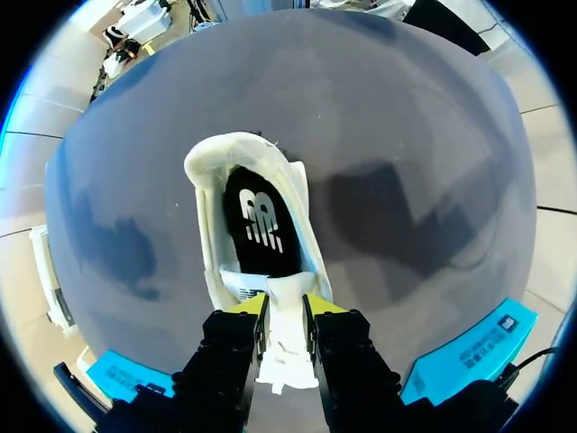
depth reading for the dark insole at column 259, row 216 ... 16.2 centimetres
camera-to-spot at column 245, row 232 distance ... 16.5 centimetres
est. distance the dark insole at column 259, row 216 to the spot at column 394, row 167 ... 16.3 centimetres
the spot at column 365, row 242 depth estimate ... 20.2 centimetres
estimated depth of the spot at column 394, row 167 ... 19.1 centimetres
measured depth of the spot at column 402, row 264 ... 20.2 centimetres
true distance the spot at column 341, row 204 to the spot at column 245, row 232 ... 10.4 centimetres
